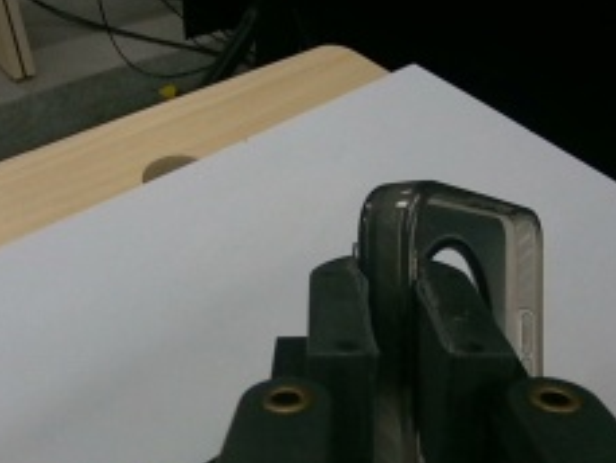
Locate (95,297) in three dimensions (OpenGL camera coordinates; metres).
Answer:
(-0.114, -0.036, -0.317)

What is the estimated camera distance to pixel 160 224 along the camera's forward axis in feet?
1.19

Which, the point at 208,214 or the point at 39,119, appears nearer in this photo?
the point at 208,214

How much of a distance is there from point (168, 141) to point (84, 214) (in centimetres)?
11.3

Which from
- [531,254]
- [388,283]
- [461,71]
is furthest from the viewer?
[461,71]

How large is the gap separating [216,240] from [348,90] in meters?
0.24

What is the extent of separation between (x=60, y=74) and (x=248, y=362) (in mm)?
1612

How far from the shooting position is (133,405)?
0.27m

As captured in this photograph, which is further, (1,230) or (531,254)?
(1,230)

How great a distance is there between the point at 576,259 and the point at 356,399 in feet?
1.13

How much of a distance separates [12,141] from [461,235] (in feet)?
5.04

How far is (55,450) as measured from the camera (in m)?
0.25

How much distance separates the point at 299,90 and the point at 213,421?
1.100 ft

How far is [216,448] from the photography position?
0.860 ft

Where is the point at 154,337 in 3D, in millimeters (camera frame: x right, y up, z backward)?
(-79, -55, -302)

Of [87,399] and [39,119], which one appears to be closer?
[87,399]

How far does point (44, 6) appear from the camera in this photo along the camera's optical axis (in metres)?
1.91

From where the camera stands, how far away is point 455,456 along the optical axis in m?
0.08

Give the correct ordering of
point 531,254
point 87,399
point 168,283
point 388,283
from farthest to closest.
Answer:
point 168,283 > point 87,399 > point 531,254 > point 388,283

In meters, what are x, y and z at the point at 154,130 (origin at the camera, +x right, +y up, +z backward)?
(-0.118, 0.078, -0.463)

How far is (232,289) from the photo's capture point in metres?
0.33

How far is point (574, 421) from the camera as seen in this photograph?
64 millimetres

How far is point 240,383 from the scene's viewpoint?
287mm
